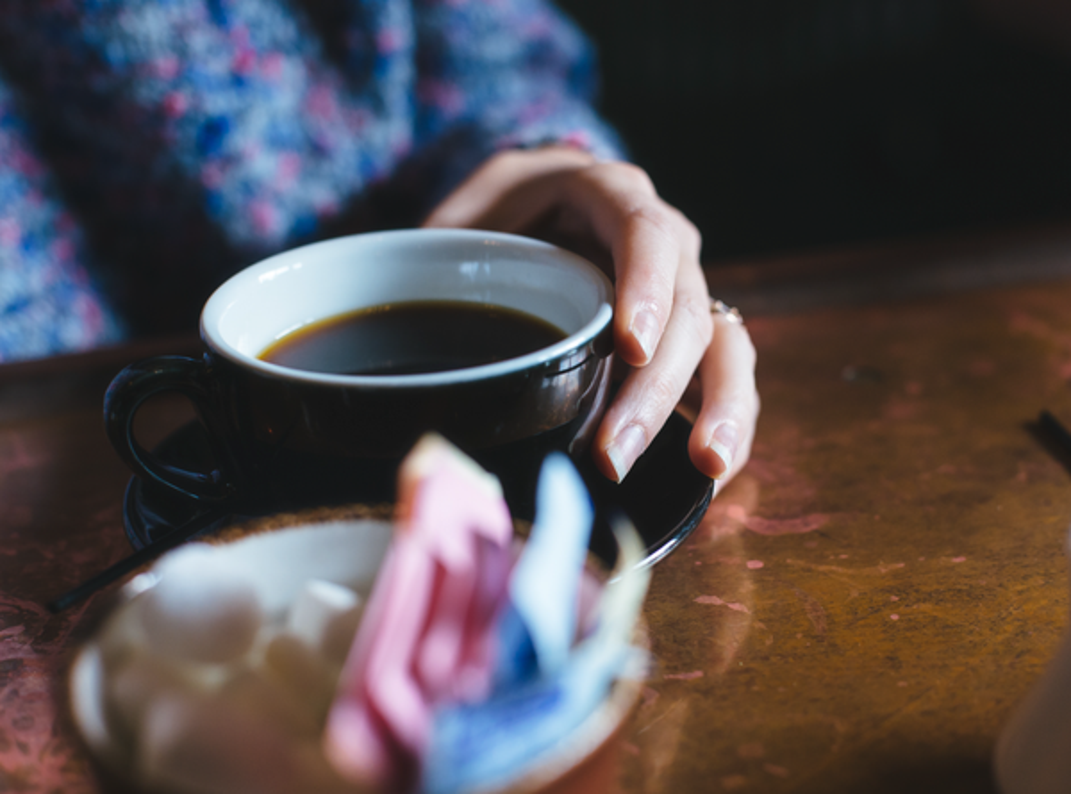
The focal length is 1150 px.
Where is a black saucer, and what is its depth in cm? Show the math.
Location: (643, 495)
Edges: (124, 500), (713, 495)
Span in pixels = sqrt((713 - 124)^2 + (500 - 495)^2) = 589 px
True span ≈ 15.8 cm
Distance from the camera = focal length * true span / span in pixels = 1150 * 15.8 / 589 = 30.8 cm
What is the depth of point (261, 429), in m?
0.278
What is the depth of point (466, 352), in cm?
32.8
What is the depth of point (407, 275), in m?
0.342
